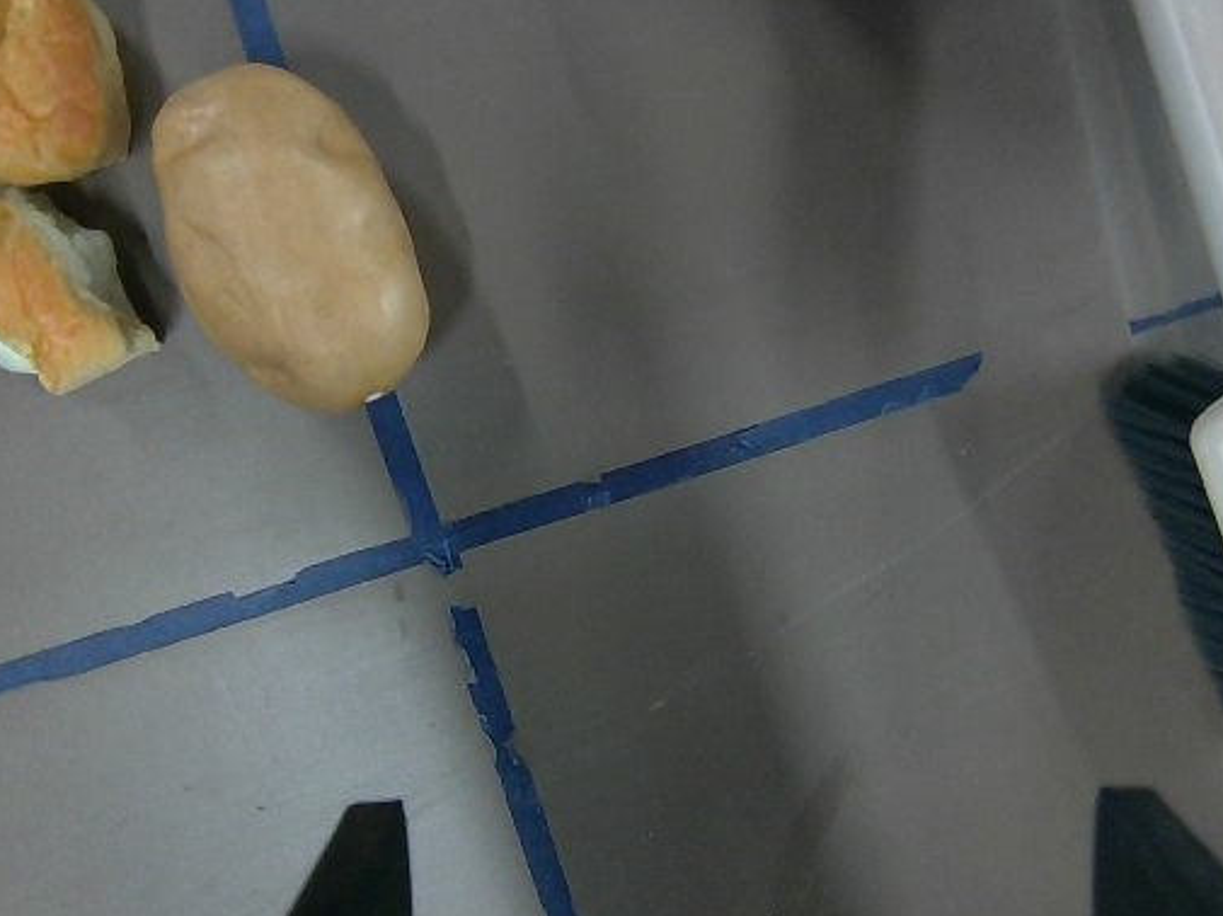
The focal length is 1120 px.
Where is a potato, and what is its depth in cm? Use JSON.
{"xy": [286, 226], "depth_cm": 27.6}
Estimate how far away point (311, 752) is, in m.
0.351
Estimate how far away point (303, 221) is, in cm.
27.7
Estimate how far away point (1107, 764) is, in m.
0.387
